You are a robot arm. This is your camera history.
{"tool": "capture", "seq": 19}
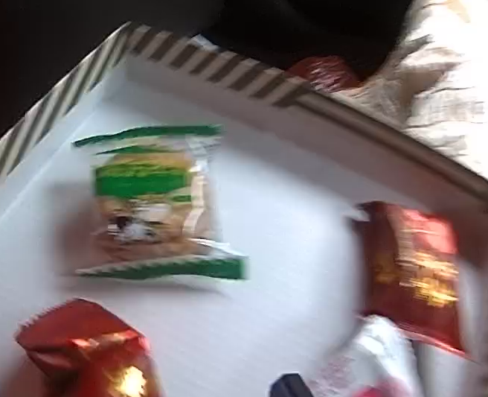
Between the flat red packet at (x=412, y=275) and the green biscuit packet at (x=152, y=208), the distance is 10.7 cm.
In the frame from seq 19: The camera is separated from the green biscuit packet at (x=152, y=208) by 17.3 cm.
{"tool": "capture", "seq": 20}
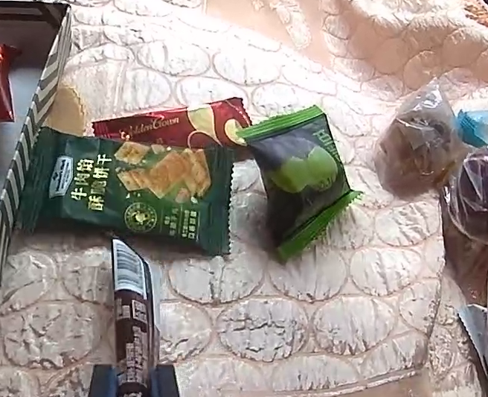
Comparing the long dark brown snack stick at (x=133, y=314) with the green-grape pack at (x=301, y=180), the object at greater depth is the green-grape pack.
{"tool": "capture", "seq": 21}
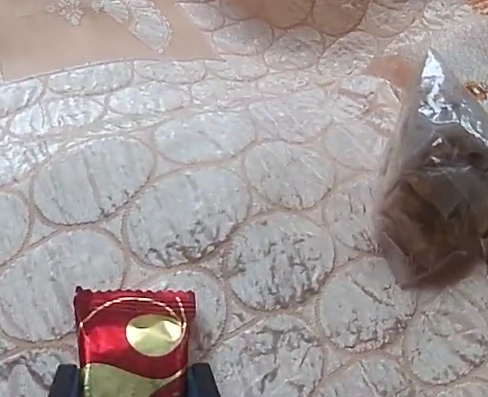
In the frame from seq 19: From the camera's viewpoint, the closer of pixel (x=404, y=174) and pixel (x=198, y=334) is pixel (x=198, y=334).
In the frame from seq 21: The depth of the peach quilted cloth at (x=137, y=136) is 16.3 cm.
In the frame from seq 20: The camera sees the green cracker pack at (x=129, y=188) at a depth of 20.0 cm.
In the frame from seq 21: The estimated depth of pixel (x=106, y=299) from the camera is 11.8 cm.
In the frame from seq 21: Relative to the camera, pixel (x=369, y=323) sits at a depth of 14.4 cm.
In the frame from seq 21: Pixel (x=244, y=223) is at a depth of 15.0 cm.
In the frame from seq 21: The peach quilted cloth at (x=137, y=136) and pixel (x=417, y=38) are 17.1 cm apart.
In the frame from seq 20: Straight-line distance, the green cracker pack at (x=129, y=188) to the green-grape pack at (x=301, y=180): 7.8 cm.
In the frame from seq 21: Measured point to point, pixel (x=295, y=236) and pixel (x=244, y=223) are 1.8 cm apart.
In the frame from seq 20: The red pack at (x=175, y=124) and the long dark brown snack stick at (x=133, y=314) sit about 11.6 cm from each other.
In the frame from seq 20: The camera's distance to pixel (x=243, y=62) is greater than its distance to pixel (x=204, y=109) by 5.1 cm.
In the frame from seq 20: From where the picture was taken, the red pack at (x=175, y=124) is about 22.7 cm away.
